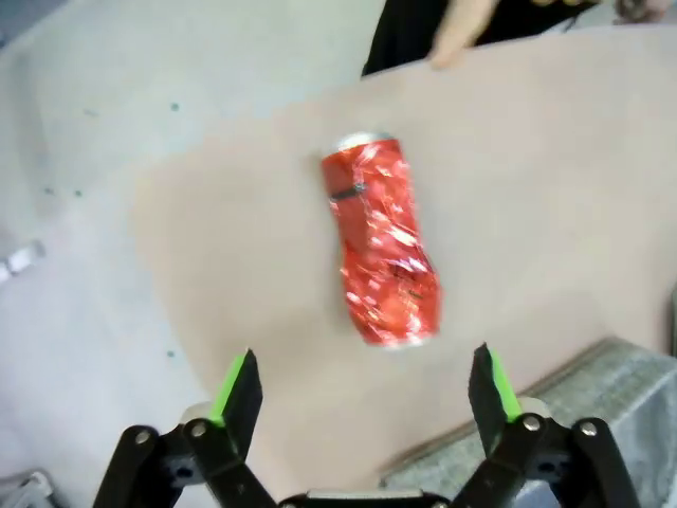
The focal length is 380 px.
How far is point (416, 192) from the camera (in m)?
0.268
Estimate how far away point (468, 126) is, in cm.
27.0
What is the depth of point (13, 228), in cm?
100.2
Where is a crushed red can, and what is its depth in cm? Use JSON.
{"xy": [391, 283], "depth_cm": 22.5}
